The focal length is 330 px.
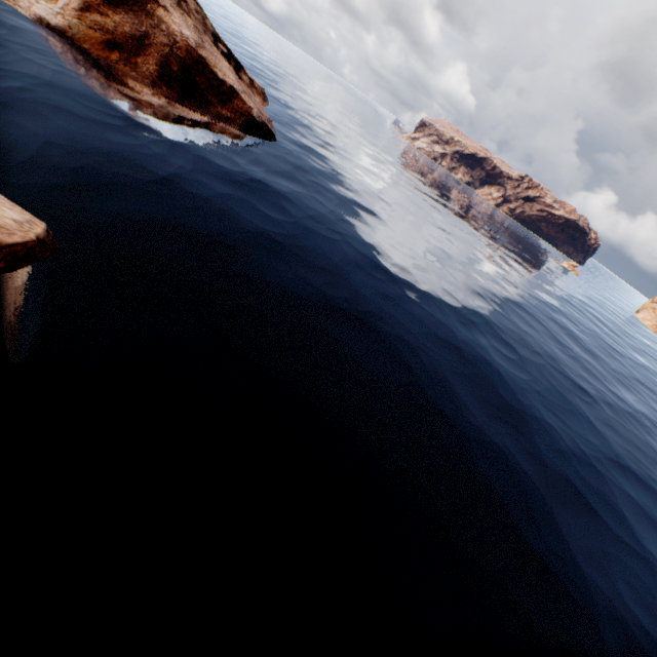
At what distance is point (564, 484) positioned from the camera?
53.0 feet

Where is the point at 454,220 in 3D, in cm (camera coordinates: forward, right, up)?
(5725, 2192, 1887)

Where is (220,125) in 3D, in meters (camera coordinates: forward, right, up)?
(28.50, -9.40, 17.59)

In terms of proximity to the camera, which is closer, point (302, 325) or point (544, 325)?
point (302, 325)

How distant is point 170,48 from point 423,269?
27.4 m

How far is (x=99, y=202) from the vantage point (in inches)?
530

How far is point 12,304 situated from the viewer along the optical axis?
8.78 m

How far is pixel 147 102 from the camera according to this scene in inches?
938

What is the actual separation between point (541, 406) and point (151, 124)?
31.2 m

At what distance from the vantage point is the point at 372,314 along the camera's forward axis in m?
18.4

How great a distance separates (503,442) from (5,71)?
3153cm

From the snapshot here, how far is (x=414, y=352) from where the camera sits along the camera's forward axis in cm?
1777

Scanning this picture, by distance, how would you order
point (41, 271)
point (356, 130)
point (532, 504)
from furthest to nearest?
1. point (356, 130)
2. point (532, 504)
3. point (41, 271)

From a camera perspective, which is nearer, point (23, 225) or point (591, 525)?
point (23, 225)

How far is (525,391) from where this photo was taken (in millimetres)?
21453

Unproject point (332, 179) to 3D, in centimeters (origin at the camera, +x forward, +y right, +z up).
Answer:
(3500, 38, 1591)

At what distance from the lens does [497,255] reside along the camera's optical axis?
177 feet

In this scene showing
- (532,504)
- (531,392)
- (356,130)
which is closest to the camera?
(532,504)

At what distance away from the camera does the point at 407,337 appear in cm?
1859

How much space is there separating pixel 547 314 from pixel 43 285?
47.9 metres

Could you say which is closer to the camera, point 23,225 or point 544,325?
point 23,225

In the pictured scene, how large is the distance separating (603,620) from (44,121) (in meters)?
30.6

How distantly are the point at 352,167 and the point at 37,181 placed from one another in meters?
38.9
